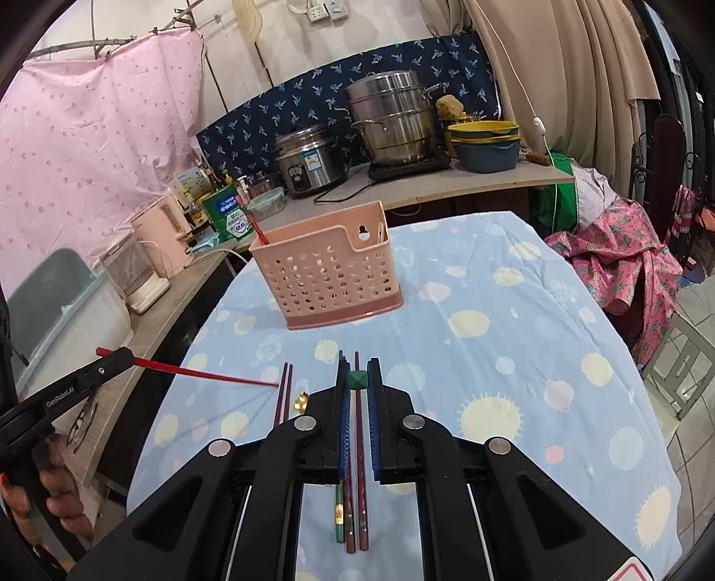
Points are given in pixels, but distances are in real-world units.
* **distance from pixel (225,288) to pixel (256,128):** 80.0 cm
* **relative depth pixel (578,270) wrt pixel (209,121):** -45.1 cm
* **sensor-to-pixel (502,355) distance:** 28.1 cm
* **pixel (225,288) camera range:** 86.4 cm
